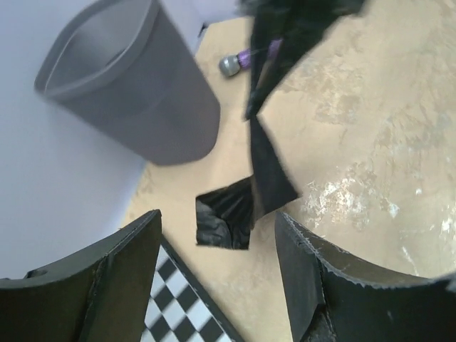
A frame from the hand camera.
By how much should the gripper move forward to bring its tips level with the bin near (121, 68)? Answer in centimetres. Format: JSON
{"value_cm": 30.9}
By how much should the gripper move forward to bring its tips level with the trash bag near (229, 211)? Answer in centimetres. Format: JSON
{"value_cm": 22.2}
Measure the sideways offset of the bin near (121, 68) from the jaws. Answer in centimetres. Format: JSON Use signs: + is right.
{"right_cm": -15.4}
